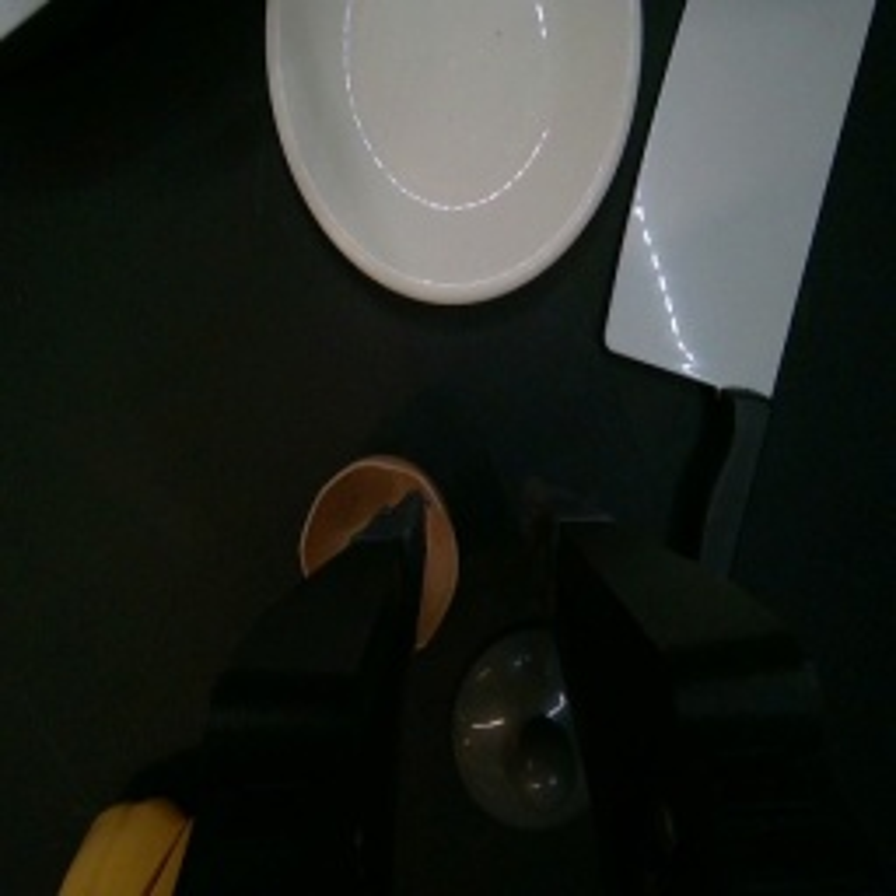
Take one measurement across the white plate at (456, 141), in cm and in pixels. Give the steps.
Real size: about 9.4 cm
Opposite edges: (285, 152), (617, 152)
Size in pixels = 617 - 285 = 332 px
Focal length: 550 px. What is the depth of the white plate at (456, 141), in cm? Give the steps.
Distance = focal length * real size / size in pixels = 550 * 9.4 / 332 = 15.6 cm
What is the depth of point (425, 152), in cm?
16.0
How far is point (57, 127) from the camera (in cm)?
16.6
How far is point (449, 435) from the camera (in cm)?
17.3
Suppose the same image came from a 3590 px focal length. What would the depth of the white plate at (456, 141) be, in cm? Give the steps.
Distance = focal length * real size / size in pixels = 3590 * 9.4 / 332 = 101.6 cm
